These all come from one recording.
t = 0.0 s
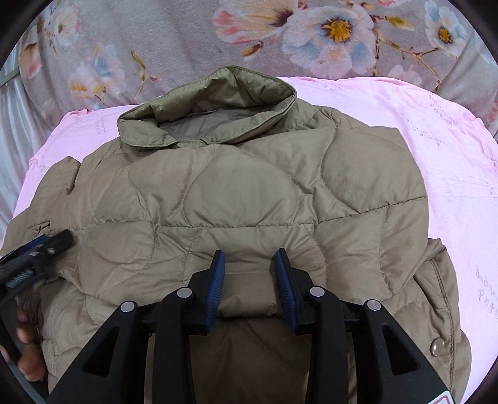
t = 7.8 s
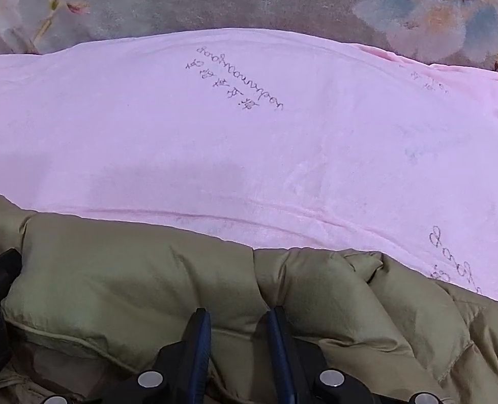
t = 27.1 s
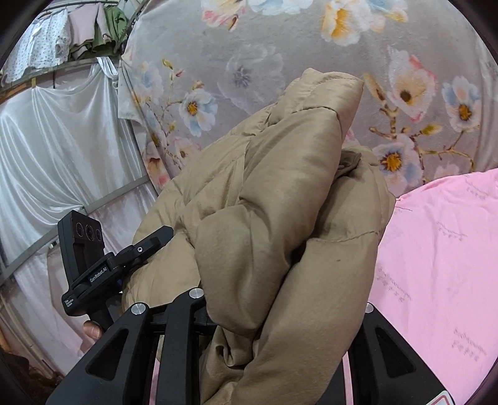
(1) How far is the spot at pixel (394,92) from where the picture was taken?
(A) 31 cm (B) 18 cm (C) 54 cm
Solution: A
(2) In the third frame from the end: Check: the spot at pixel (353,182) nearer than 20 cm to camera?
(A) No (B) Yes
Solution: B
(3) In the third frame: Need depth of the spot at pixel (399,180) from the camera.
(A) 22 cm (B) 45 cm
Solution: B
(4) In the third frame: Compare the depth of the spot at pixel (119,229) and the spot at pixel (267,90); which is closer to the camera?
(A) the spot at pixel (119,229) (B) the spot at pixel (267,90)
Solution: B
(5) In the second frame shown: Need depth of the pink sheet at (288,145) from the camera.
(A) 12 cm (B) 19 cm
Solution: B
